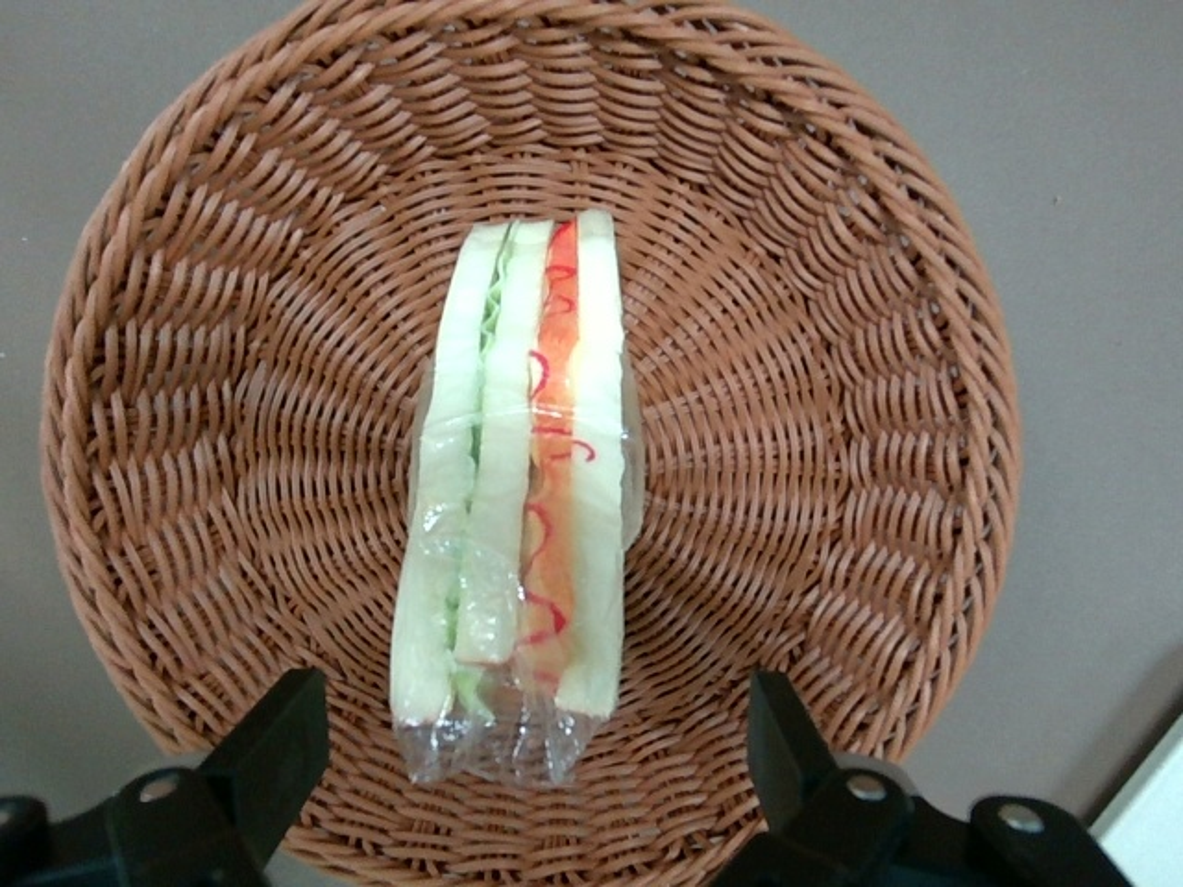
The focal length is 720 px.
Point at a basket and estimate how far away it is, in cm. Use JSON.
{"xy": [832, 368], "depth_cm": 24.9}
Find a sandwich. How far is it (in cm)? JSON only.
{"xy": [518, 499], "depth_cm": 16.6}
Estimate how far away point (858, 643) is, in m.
0.239
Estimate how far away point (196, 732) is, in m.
0.233
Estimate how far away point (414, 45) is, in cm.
20.1
